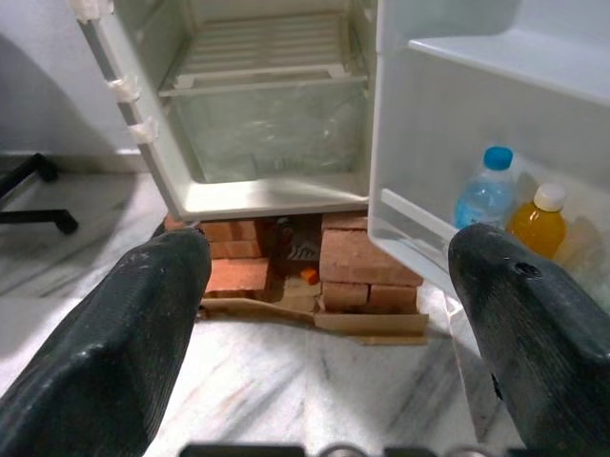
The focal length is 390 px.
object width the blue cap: 28 mm
